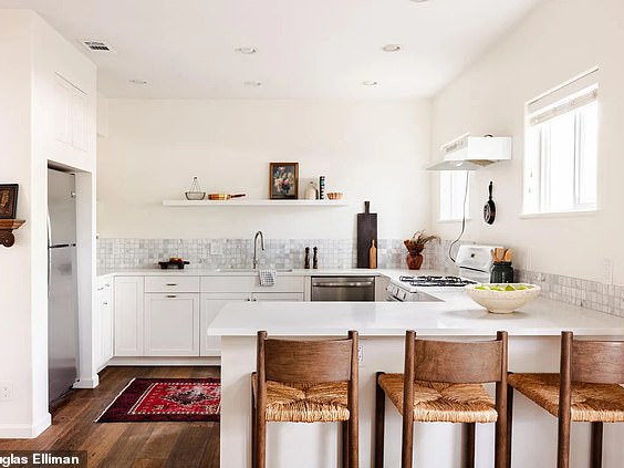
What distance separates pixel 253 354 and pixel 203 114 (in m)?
3.96

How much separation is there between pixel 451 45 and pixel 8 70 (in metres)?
3.08

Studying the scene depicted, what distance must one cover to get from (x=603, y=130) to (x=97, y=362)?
4.28 m

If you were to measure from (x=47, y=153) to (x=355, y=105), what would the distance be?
11.0ft

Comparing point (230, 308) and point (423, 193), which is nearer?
point (230, 308)

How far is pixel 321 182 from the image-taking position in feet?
19.3

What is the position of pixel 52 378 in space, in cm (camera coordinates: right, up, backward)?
(-186, -104, -394)

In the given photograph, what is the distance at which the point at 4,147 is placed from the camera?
3.50m

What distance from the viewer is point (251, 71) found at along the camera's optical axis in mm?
4868

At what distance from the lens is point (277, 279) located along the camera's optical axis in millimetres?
5404

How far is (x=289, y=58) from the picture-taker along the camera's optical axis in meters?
4.49

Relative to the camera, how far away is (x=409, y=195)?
6.08 meters

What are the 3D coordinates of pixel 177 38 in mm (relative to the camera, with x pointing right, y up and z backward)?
(-981, 1429, -4014)

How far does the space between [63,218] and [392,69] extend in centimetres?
297

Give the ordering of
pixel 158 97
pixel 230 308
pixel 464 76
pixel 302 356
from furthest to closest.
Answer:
pixel 158 97 > pixel 464 76 > pixel 230 308 > pixel 302 356

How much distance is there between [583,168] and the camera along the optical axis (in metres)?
3.24

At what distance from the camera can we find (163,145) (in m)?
5.95

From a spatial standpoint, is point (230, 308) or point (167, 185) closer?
point (230, 308)

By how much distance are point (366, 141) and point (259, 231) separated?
5.04 ft

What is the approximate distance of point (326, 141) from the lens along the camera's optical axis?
6028 millimetres

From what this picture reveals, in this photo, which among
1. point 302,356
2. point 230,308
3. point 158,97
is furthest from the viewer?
point 158,97

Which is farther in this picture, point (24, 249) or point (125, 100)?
point (125, 100)

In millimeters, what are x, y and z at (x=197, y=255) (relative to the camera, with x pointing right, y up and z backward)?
(-1241, -228, -5961)
